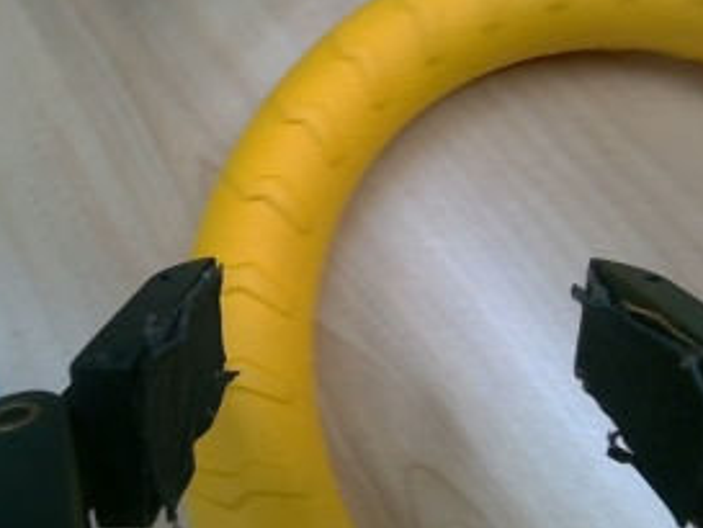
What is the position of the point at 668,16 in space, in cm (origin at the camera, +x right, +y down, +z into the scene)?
(10.2, -7.9, 17.8)

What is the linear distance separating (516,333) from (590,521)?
2.30 inches

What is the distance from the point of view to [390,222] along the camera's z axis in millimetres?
194

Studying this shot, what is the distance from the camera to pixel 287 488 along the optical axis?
0.139m

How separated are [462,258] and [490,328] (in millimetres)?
25

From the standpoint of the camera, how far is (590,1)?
177mm

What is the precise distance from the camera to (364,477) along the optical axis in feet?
0.562

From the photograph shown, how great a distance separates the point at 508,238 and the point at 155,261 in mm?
123

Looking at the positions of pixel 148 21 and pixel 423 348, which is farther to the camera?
pixel 148 21

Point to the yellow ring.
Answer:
[475, 119]

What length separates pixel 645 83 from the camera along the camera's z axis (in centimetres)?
20.2

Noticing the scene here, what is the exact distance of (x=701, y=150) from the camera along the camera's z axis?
193 millimetres

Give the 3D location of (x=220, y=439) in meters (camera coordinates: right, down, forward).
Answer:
(-0.033, 0.044, 0.140)

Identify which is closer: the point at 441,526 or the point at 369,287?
the point at 441,526

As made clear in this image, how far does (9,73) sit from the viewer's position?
226 millimetres

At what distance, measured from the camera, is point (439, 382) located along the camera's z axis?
17.8cm

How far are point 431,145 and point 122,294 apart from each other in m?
0.121

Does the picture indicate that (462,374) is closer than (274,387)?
No
